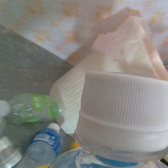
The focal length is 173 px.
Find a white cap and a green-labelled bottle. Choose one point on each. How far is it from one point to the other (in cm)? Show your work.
White cap: pixel (125, 110), depth ≈ 5.9 cm
Green-labelled bottle: pixel (33, 108), depth ≈ 36.7 cm
Difference in the image plane ≈ 16.0 cm
Depth difference = 36.7 - 5.9 = 30.8 cm
Distance = sqrt(difference in the image plane^2 + depth difference^2) = sqrt(16.0^2 + 30.8^2) = 34.7 cm
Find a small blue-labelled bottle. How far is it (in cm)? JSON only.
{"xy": [44, 145], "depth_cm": 34.6}
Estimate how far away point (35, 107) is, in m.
0.372
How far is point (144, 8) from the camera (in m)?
0.524
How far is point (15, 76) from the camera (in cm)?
43.0
